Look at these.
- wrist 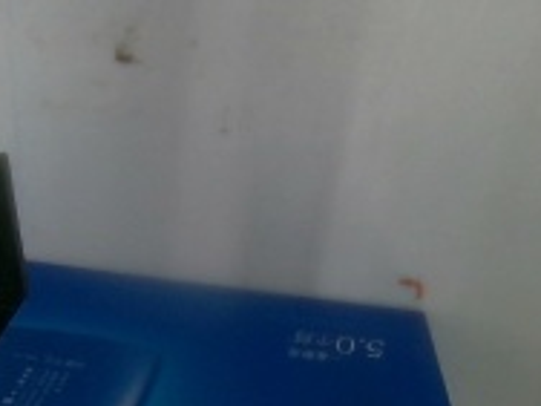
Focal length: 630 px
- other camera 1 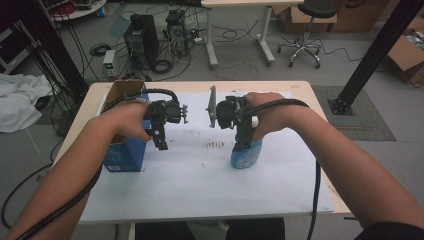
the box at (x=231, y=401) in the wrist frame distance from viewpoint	18.7 centimeters
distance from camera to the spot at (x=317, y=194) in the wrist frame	22.8 centimeters
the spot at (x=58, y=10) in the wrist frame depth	20.6 centimeters
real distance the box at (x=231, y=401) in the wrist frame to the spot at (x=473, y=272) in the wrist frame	10.5 centimeters
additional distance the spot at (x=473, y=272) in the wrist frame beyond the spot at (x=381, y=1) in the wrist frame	3.7 centimeters
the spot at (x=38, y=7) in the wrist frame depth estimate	20.6 centimeters
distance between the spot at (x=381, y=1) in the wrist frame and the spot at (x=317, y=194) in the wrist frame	7.1 centimeters
